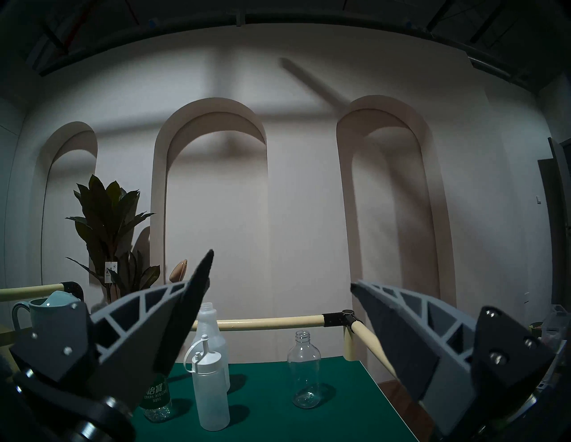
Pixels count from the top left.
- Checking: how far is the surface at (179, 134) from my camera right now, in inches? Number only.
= 66.0
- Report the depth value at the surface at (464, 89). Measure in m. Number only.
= 1.651
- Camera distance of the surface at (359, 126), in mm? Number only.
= 1739
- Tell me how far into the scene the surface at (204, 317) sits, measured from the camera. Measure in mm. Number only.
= 417
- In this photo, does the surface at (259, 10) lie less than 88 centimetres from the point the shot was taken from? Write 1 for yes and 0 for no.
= 0
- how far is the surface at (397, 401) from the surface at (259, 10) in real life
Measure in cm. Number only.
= 320.9
